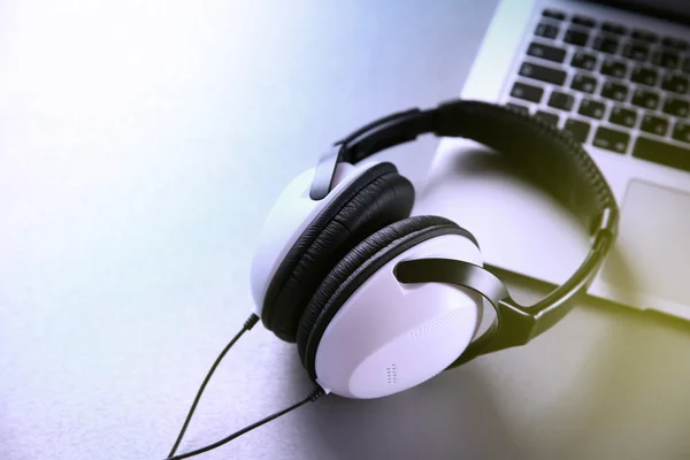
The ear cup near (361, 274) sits 47.9 centimetres from the camera.
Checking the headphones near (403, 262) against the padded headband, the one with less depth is the headphones.
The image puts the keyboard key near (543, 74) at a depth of 64.5 centimetres.
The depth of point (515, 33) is 66.5 centimetres.
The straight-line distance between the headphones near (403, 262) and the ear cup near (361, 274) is 1.9 centimetres.
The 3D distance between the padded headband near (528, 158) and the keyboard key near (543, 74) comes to 7.4 centimetres.
